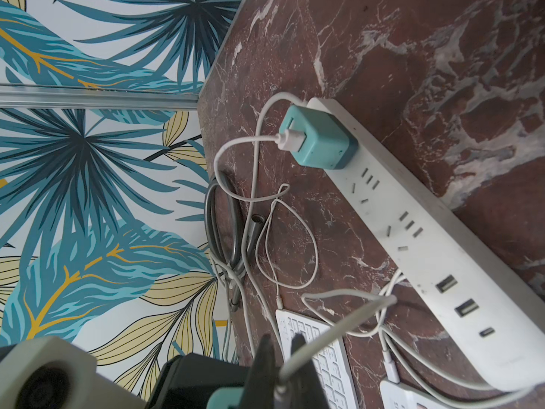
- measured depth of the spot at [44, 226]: 0.55 metres
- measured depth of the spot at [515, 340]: 0.12 metres
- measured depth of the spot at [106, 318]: 0.59 metres
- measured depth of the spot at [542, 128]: 0.12 metres
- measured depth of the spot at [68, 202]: 0.58 metres
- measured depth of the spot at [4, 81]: 0.52 metres
